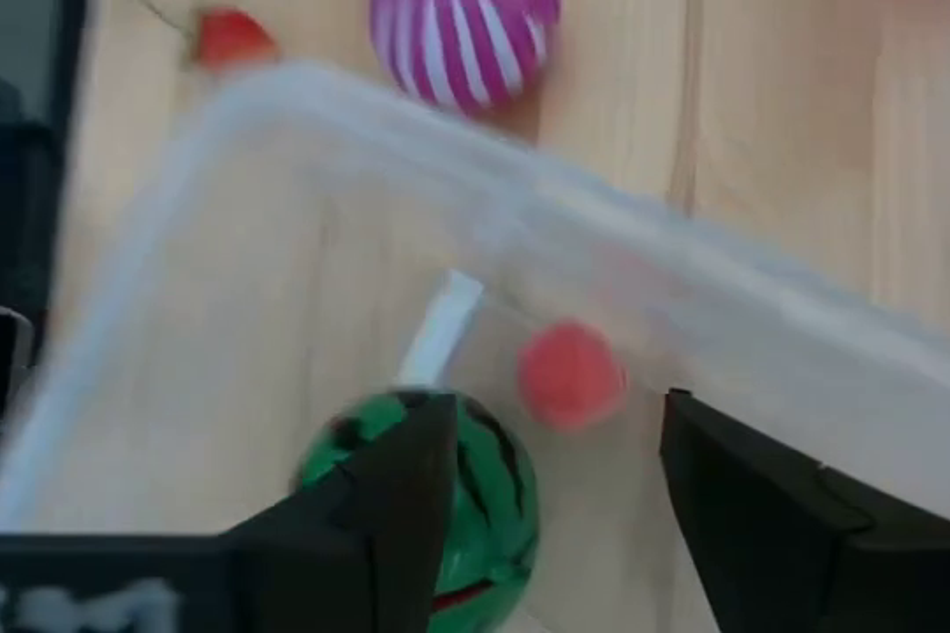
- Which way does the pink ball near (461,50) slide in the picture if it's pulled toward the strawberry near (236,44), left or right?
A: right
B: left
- B
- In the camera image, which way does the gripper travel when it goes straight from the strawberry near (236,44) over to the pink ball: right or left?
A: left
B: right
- B
